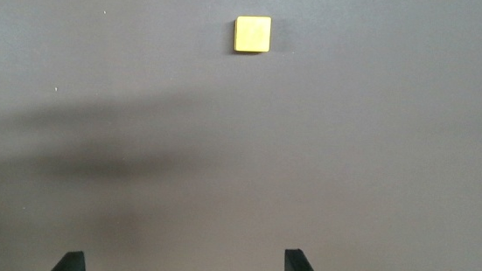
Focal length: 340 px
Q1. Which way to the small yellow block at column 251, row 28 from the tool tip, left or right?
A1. Right.

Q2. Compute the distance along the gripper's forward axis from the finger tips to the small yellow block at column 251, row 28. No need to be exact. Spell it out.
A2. Three hundred sixty-nine millimetres.

